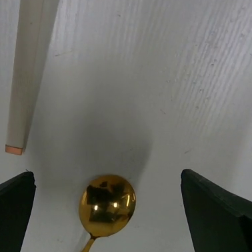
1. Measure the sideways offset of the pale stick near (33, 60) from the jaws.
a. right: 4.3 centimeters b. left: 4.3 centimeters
b
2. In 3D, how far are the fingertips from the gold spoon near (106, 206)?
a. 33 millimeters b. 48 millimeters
b
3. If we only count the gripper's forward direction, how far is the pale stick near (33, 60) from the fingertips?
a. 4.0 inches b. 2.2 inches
b
